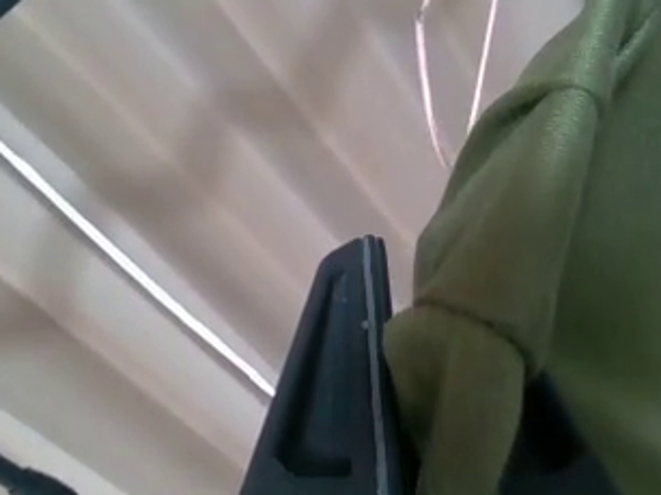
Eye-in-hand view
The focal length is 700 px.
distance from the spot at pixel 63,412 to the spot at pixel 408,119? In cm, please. About 53.2 centimetres.
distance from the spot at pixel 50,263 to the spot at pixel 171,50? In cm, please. About 26.0 centimetres.
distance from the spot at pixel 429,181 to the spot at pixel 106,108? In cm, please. About 38.6 centimetres.
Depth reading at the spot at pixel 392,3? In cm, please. Roughly 76.7 centimetres from the viewpoint.
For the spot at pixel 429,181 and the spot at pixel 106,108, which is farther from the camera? The spot at pixel 429,181, it's more distant.
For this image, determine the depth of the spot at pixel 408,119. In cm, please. The spot at pixel 408,119 sits about 83.0 centimetres away.
